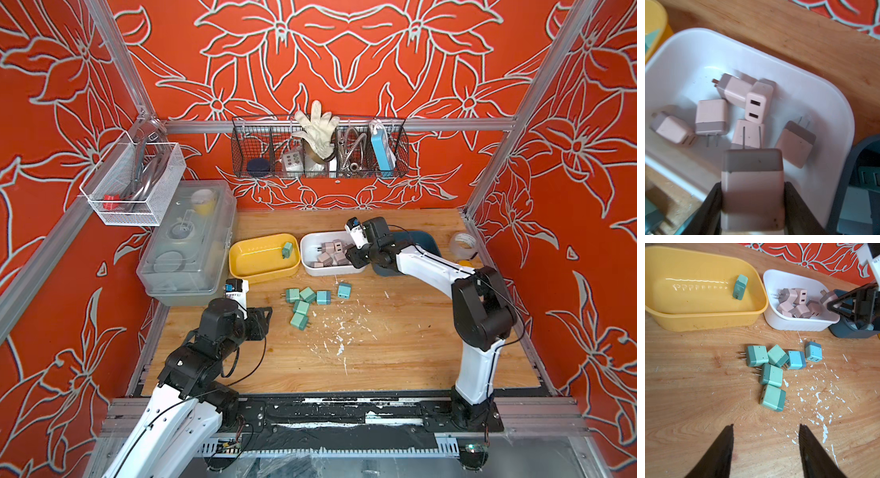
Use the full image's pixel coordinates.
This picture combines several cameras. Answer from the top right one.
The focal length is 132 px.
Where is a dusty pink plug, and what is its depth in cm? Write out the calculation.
Pixel: (752, 172)
Edge pixels: (721, 190), (783, 189)
Span in pixels = √((783 − 721)² + (190 − 189)²) = 62 px
Actual span ≈ 3.8 cm
Depth = focal length × actual span ÷ span in pixels = 132 × 3.8 ÷ 62 = 8.1 cm
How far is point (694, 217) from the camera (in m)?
0.07
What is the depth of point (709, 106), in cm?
18.3
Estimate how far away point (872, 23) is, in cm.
24.9
